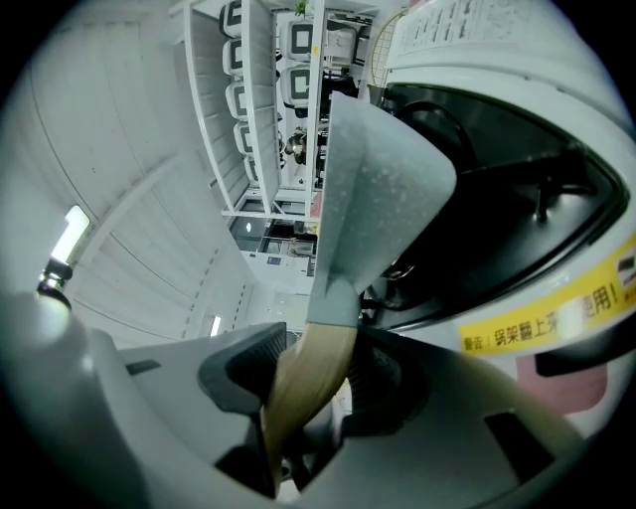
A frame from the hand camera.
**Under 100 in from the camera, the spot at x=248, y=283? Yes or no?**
no

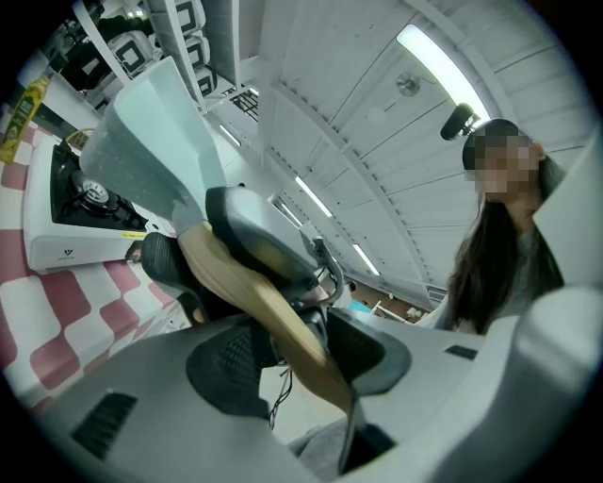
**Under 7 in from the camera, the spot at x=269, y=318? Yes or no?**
yes

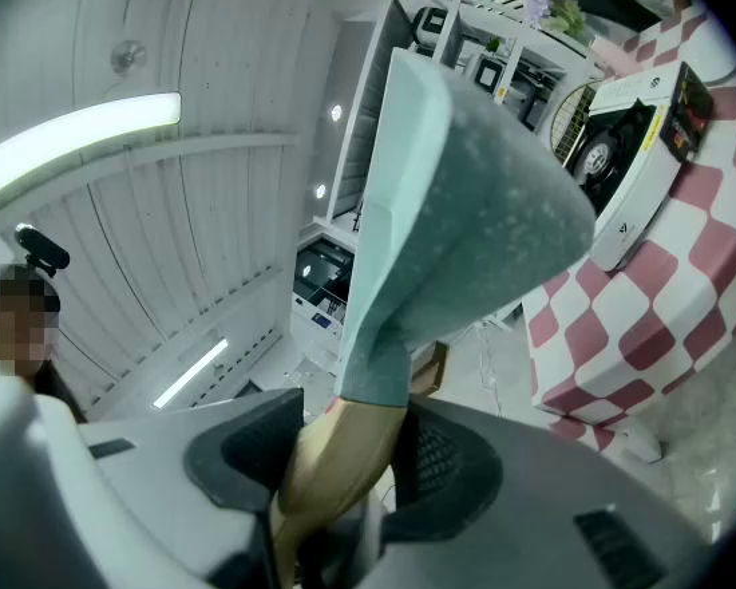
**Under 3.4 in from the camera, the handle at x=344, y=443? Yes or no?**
yes

